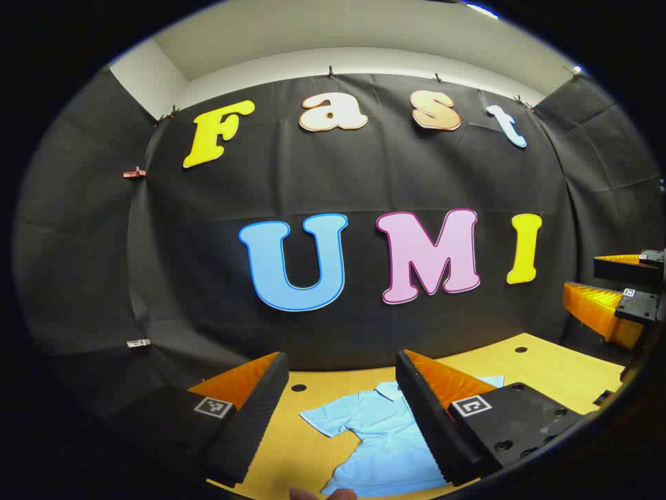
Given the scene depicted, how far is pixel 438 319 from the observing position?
0.648 meters

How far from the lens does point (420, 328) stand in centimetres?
65.8

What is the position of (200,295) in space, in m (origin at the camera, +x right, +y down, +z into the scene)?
(-0.455, 0.172, 0.646)

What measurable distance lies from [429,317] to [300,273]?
0.445 m

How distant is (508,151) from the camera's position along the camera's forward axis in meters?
0.606

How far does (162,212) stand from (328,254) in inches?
25.21

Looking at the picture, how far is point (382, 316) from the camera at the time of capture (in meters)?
0.654

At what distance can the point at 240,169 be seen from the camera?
65.4 centimetres

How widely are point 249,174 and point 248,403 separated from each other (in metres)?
0.721

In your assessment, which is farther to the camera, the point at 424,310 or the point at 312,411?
the point at 424,310

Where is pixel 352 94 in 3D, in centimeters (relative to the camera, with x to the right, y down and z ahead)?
(6.9, -70.8, 68.3)

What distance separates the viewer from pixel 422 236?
633mm

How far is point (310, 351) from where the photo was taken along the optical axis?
68.5 centimetres

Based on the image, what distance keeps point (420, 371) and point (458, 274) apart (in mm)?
626

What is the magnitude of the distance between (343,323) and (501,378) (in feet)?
1.885

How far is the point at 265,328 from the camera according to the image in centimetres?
66.8

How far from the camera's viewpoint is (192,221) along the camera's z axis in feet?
2.120

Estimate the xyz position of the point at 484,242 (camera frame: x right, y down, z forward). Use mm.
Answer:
(503, -33, 614)

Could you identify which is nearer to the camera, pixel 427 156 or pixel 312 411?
pixel 312 411

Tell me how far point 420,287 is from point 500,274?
32.3 centimetres
